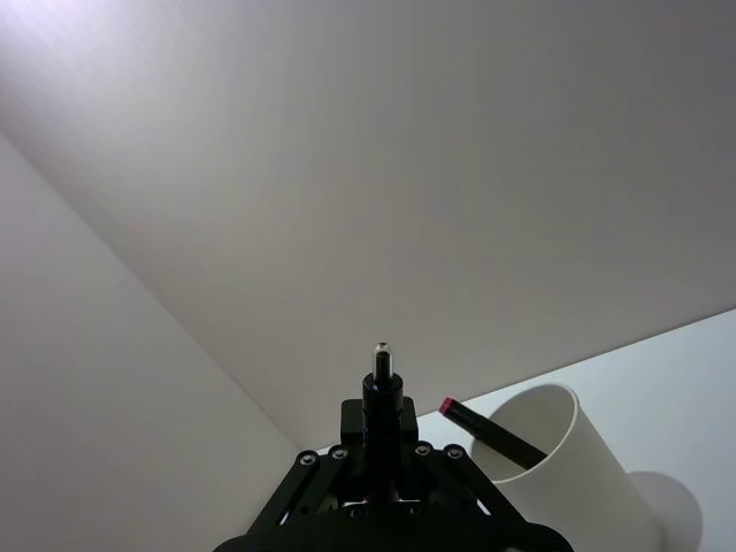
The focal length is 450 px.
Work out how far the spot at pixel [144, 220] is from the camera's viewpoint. 76.3 centimeters, roughly.
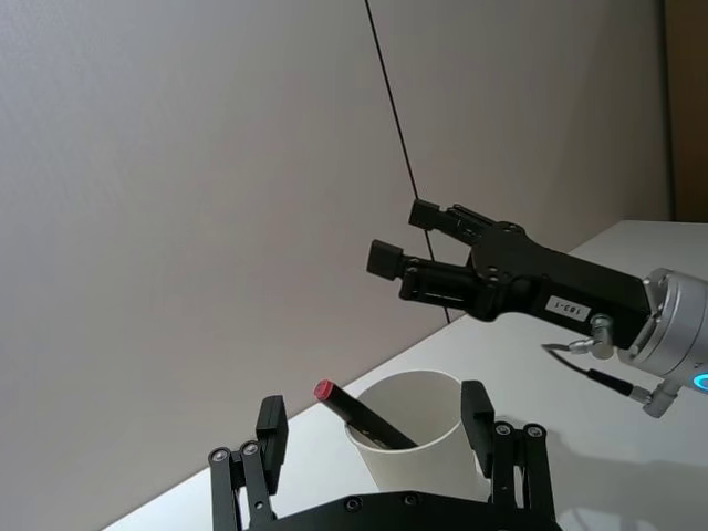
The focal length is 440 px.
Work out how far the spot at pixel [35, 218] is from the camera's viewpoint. 37.1 centimeters, roughly.
